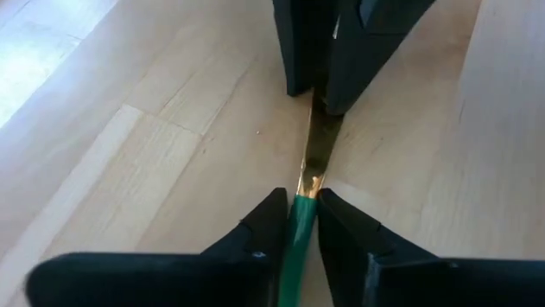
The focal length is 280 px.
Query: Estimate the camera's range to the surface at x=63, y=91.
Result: 0.119 m.
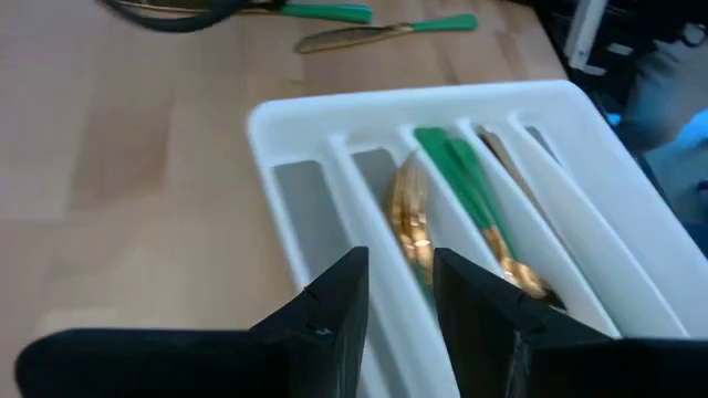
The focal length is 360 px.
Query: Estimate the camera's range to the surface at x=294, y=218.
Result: 0.225 m.
